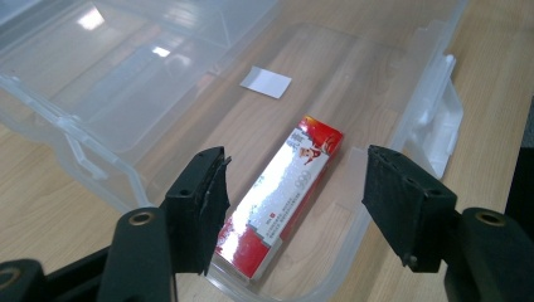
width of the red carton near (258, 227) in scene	4.5cm
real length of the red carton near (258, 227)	14.0cm
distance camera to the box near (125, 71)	35.3cm
